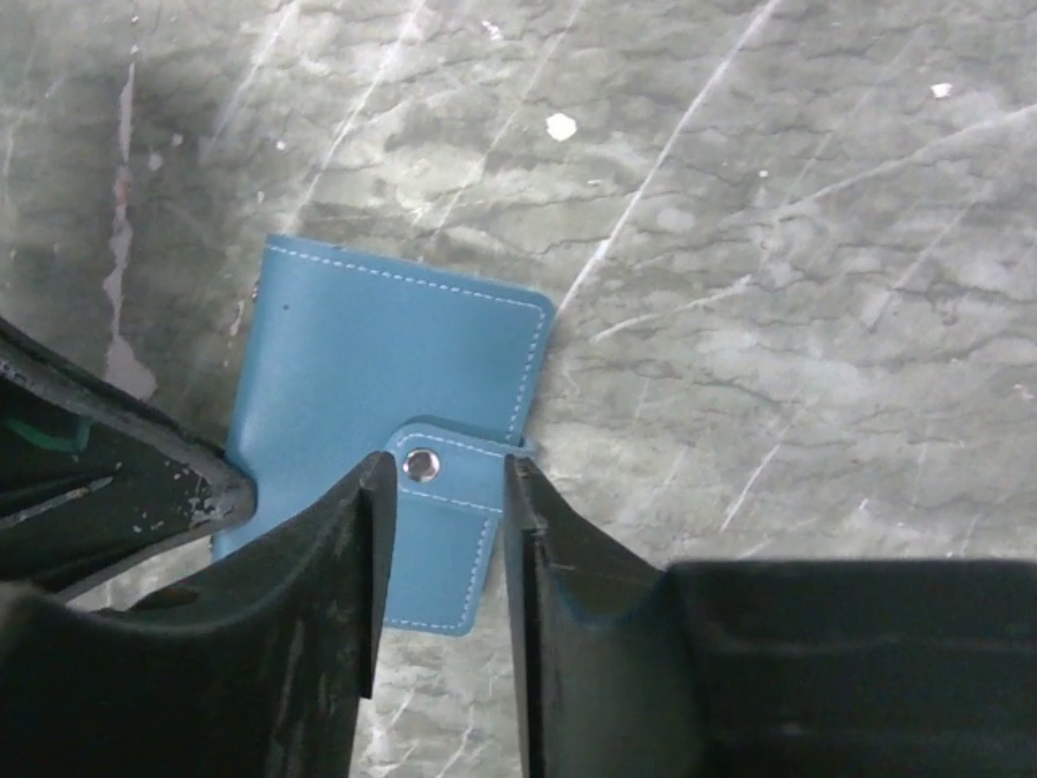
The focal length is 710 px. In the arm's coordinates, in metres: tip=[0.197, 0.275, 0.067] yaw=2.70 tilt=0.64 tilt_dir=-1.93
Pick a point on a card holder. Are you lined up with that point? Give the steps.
Card holder: pixel (394, 355)
Where the gripper would land, going straight down: (466, 418)
Offset right in the picture ≈ -0.018 m
Offset up in the picture ≈ 0.018 m
Picture right, in the arm's axes = (cos(yaw), sin(yaw)) = (cos(2.70), sin(2.70)) = (-0.904, 0.427)
Picture up, in the arm's axes = (-sin(yaw), cos(yaw)) = (-0.427, -0.904)
Move = offset right × picture right + offset up × picture up = -0.018 × (-0.904, 0.427) + 0.018 × (-0.427, -0.904) = (0.009, -0.024) m
Goal = tip + move = (0.197, 0.275) + (0.009, -0.024) = (0.206, 0.251) m
Distance to move = √(0.009² + (-0.024)²) = 0.026 m
Lined up (within 0.02 m)? 0.026 ≥ 0.02, so no
